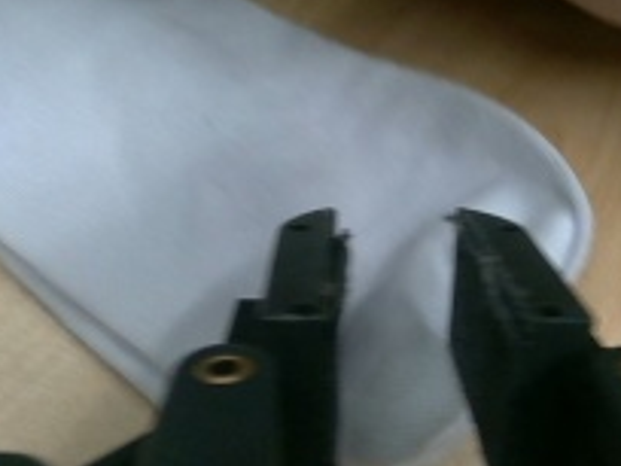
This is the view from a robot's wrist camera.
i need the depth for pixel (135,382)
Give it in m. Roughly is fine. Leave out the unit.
0.12
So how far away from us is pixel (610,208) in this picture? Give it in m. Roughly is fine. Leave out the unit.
0.15
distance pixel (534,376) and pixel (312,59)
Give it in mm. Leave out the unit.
107
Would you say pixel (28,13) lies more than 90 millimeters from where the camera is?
yes
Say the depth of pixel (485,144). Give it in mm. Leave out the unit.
147
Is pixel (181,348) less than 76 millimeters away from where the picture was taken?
no
